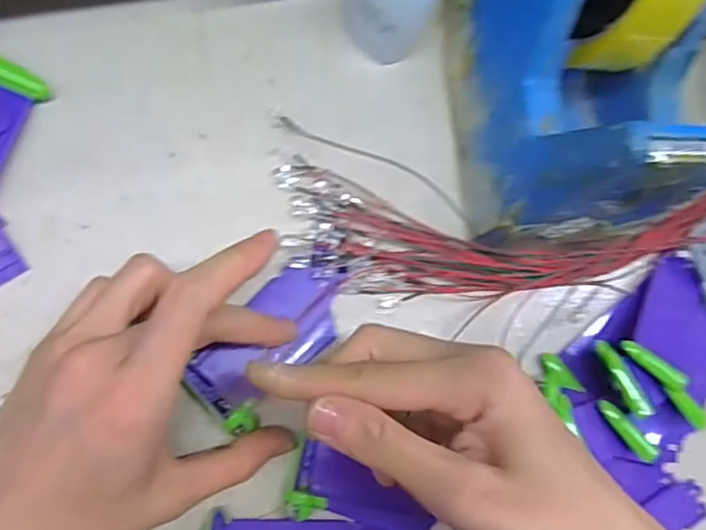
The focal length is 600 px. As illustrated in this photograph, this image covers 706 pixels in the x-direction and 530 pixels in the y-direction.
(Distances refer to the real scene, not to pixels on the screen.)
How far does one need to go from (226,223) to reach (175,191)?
0.03 m

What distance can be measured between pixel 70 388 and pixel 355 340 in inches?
4.47

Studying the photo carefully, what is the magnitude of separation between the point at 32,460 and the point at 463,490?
14.4cm

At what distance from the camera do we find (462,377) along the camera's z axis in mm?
208

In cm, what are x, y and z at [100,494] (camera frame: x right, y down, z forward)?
(-8.7, 7.8, 18.7)

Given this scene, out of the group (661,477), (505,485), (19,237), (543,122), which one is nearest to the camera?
(505,485)

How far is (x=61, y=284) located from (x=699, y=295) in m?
0.31

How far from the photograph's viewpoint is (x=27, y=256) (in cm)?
24.1

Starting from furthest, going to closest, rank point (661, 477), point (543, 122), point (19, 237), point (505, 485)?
1. point (661, 477)
2. point (543, 122)
3. point (19, 237)
4. point (505, 485)

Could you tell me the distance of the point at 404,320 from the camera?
0.29 meters

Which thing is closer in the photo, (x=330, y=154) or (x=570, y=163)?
(x=570, y=163)

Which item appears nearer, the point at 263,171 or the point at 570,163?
the point at 570,163

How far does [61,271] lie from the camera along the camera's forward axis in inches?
9.64

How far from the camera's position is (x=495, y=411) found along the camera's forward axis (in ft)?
0.65

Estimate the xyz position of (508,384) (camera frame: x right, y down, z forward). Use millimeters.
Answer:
(50, 40, 202)

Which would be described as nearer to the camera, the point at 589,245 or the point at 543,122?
the point at 543,122

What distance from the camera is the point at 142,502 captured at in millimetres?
198

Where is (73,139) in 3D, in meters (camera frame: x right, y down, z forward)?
(-0.122, -0.054, 0.255)

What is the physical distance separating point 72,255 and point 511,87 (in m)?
0.20

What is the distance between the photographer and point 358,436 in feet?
0.65

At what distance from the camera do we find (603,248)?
0.32 metres

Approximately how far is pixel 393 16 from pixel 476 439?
0.19 m

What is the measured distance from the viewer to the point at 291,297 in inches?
10.70
